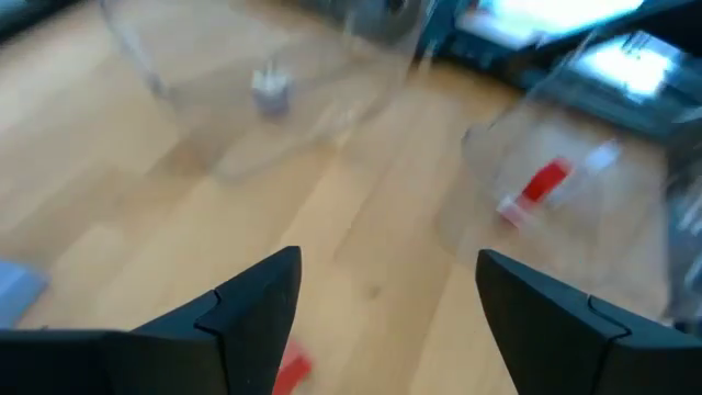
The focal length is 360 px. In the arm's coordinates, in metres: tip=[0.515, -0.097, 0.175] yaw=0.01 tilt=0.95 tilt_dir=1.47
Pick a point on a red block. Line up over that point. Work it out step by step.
Red block: at (292, 368)
Going straight down, the gripper lands at: (333, 364)
Offset right in the picture: about -0.029 m
Offset up in the picture: about -0.007 m
Picture right, in the arm's axes = (cos(yaw), sin(yaw)) = (cos(0.01), sin(0.01)) = (1.000, 0.010)
Picture up, in the arm's axes = (-sin(yaw), cos(yaw)) = (-0.010, 1.000)
Move = offset right * picture right + offset up * picture up = -0.029 * (1.000, 0.010) + (-0.007) * (-0.010, 1.000) = (-0.029, -0.007) m
New position = tip + move = (0.515, -0.097) + (-0.029, -0.007) = (0.486, -0.104) m
Length of the move = sqrt((-0.029)^2 + (-0.007)^2) = 0.030 m
Lined up before moving (within 0.02 m)? 0.030 >= 0.02, so no
